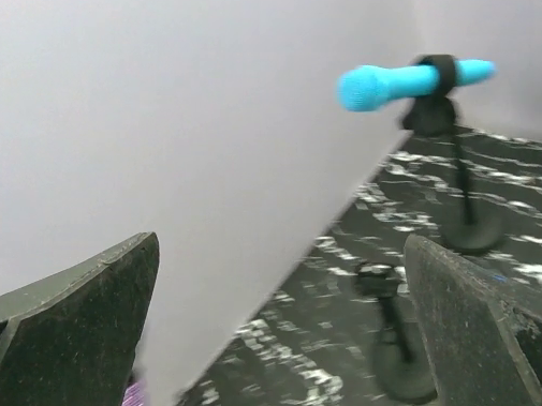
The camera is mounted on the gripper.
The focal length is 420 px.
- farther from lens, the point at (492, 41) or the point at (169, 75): the point at (492, 41)
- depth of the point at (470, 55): 0.771 meters
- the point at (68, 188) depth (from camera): 0.519 meters
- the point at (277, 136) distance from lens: 0.700 meters
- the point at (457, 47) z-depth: 0.780 meters
